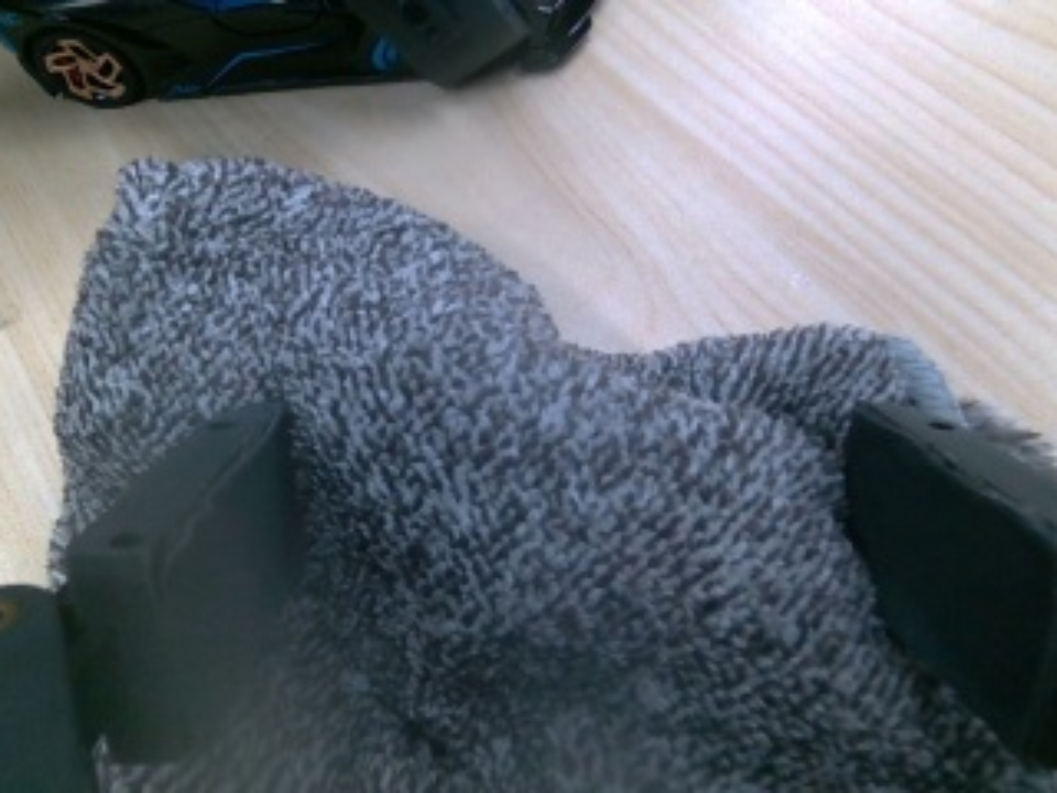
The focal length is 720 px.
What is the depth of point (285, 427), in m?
0.086
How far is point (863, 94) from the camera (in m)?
0.161
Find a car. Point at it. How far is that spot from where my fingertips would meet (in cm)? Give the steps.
Where the fingertips would meet: at (560, 437), depth ≈ 11.2 cm
Car: at (110, 54), depth ≈ 16.2 cm
Forward = object depth − fingertip depth = 16.2 − 11.2 = 5.0 cm
Right of the fingertips ≈ -9.9 cm
Down from the fingertips ≈ -8.4 cm
Total distance = √(forward² + right² + down²) = √(5.0² + (-9.9)² + (-8.4)²) = 13.9 cm
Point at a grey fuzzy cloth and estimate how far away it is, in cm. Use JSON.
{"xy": [576, 619], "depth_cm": 8.0}
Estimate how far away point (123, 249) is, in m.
0.096
